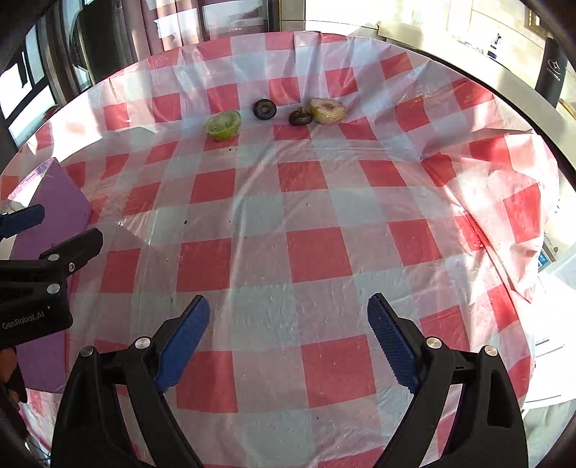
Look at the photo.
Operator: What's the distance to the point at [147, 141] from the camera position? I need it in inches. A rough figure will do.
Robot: Approx. 13 inches
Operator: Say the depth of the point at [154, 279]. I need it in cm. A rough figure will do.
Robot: Approx. 20 centimetres
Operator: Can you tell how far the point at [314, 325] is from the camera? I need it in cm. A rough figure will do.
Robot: Approx. 18 centimetres
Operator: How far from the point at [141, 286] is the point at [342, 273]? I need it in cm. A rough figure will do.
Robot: Approx. 20 centimetres
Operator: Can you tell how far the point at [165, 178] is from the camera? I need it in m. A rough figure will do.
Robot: Approx. 0.28 metres
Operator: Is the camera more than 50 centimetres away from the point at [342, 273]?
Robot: No
